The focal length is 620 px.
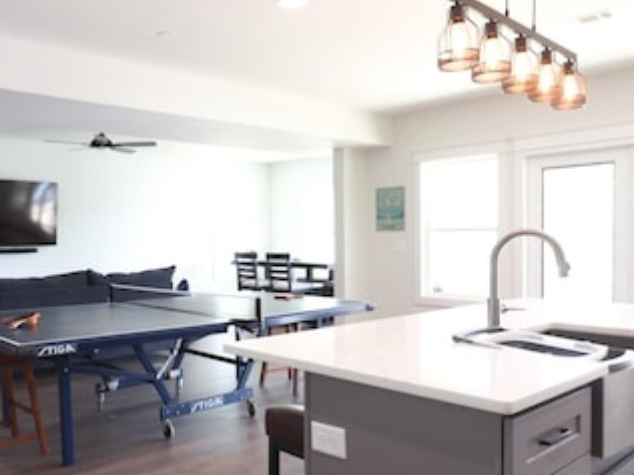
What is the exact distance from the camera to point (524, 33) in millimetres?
2449

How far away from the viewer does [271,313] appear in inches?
164

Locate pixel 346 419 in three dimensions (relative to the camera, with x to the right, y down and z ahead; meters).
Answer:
(0.08, 0.51, 1.72)

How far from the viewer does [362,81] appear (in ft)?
18.3

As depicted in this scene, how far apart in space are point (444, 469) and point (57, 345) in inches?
85.9

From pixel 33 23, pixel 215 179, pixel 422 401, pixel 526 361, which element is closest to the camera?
pixel 422 401

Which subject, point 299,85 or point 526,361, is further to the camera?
point 299,85

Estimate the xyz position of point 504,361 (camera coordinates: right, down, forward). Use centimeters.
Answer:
(52, 36, 182)

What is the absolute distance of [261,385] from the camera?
5148 millimetres

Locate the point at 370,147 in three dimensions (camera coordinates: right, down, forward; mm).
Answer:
(564, -999, 7193)

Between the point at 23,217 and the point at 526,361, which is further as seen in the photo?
the point at 23,217

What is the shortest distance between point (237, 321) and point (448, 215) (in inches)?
141

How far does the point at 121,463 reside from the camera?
3.33 metres

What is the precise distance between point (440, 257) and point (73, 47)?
4.27 m

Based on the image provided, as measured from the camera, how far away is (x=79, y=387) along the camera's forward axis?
4.97 m

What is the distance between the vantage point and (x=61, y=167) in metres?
8.47

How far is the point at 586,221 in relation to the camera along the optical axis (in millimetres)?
5840

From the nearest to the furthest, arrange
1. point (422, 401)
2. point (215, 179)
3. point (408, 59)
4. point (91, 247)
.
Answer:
point (422, 401) < point (408, 59) < point (91, 247) < point (215, 179)

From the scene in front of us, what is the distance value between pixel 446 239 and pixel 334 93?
6.65 feet

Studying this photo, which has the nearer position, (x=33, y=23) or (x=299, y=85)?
(x=33, y=23)

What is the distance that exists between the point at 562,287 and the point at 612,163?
119 centimetres

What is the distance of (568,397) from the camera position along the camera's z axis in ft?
5.47

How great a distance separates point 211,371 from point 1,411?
6.32 feet
